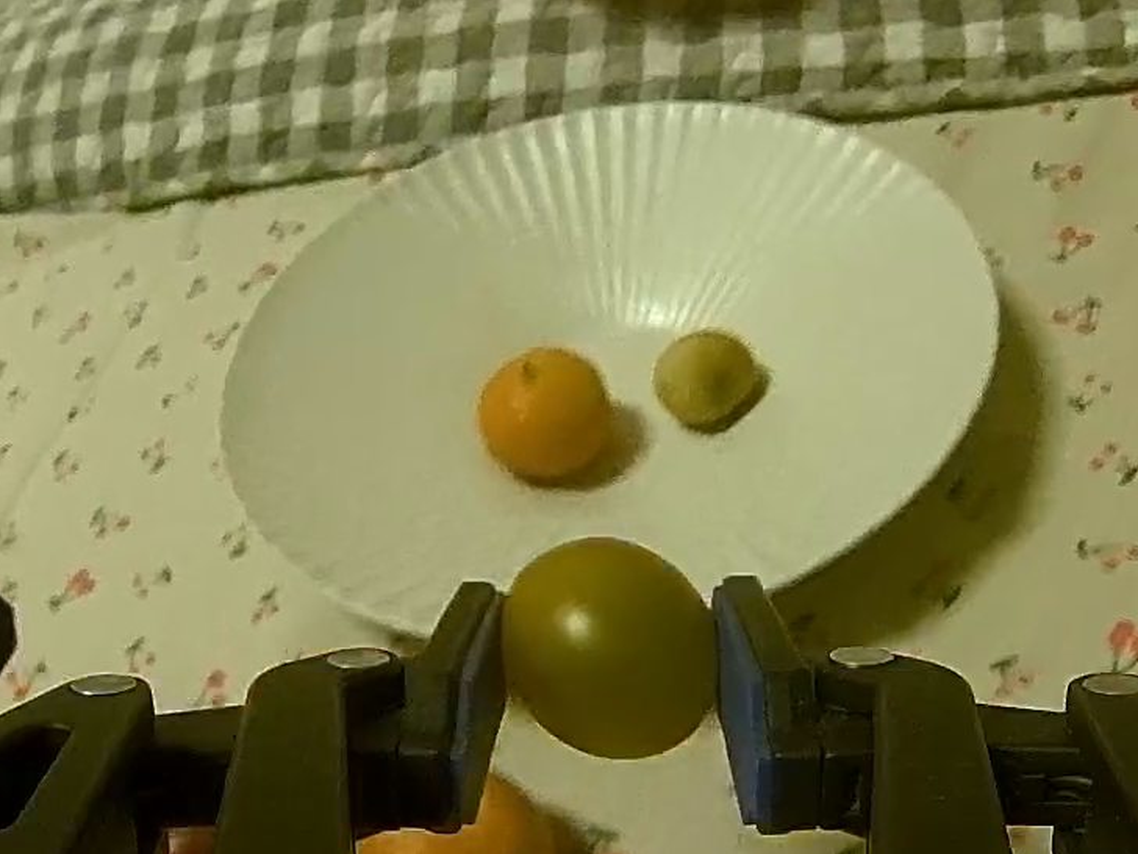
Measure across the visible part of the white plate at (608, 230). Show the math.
Real size ~ 20.9 cm
Edge pixels: (222, 409), (997, 306)
Size in pixels = sqrt((997 - 222)**2 + (409 - 306)**2) = 782 px
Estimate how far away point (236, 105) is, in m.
0.484
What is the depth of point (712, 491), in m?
0.296
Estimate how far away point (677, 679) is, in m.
0.127
